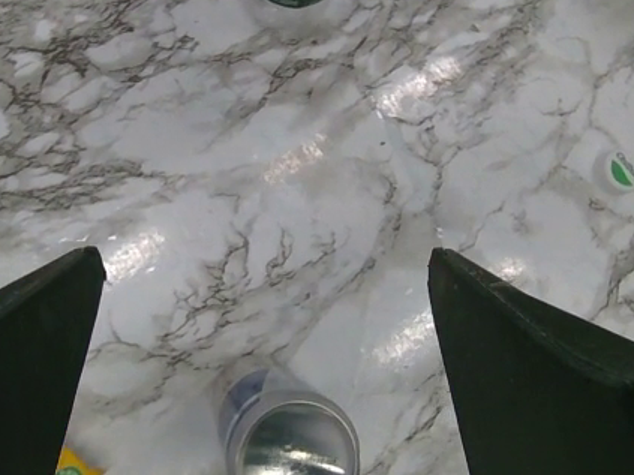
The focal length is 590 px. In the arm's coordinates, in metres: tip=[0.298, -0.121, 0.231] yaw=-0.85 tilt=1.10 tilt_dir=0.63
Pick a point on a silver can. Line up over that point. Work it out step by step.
Silver can: at (291, 444)
Spot straight below the gripper: (218, 294)
Error right in the image ≈ 0.021 m
Error up in the image ≈ -0.060 m
Image right, in the arm's axes = (cos(yaw), sin(yaw)) = (cos(-0.85), sin(-0.85)) = (0.660, -0.751)
Image up, in the arm's axes = (-sin(yaw), cos(yaw)) = (0.751, 0.660)
Move = error right × image right + error up × image up = 0.021 × (0.660, -0.751) + (-0.060) × (0.751, 0.660) = (-0.031, -0.055) m
Target = tip + move = (0.298, -0.121) + (-0.031, -0.055) = (0.267, -0.176) m
Distance to move = √((-0.031)² + (-0.055)²) = 0.063 m
Lined up already (within 0.02 m)? 0.063 ≥ 0.02, so no
